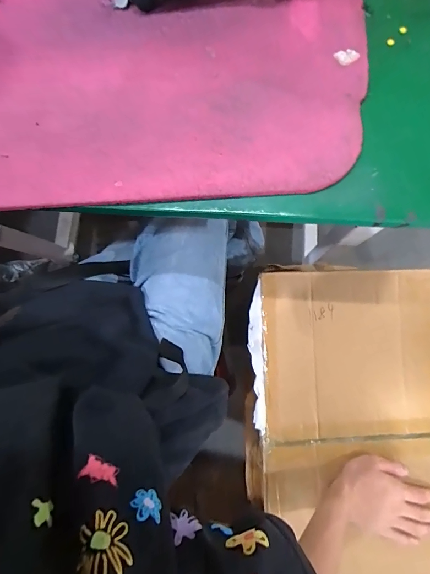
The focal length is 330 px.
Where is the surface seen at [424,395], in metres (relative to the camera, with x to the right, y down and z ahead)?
(0.346, 0.171, 0.515)

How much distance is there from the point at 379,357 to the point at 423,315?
101mm

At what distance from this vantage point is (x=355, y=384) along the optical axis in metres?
0.529

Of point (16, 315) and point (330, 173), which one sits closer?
point (330, 173)

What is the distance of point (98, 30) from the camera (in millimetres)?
320

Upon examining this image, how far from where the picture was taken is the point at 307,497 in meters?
0.530

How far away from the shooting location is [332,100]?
0.900 feet

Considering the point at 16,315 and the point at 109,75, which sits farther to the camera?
the point at 16,315

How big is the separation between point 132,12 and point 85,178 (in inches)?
7.17

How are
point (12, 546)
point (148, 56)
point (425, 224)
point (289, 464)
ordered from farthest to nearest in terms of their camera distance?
point (289, 464), point (148, 56), point (425, 224), point (12, 546)

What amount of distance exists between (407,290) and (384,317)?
59mm

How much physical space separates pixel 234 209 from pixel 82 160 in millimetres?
143

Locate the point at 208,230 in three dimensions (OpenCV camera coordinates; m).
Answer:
(-0.004, -0.089, 0.484)

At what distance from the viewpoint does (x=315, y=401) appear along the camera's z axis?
0.537m

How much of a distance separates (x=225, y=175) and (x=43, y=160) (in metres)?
0.168

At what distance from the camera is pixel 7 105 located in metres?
0.321

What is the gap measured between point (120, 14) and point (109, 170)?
6.89 inches

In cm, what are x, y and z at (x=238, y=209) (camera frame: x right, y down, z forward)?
(2.4, -7.5, 29.5)

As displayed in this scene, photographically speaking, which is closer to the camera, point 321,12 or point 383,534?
point 321,12

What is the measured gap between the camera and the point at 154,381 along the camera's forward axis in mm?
411

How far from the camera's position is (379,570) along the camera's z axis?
0.529m

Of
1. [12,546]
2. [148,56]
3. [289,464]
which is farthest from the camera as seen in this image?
[289,464]

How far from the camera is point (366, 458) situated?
0.513m
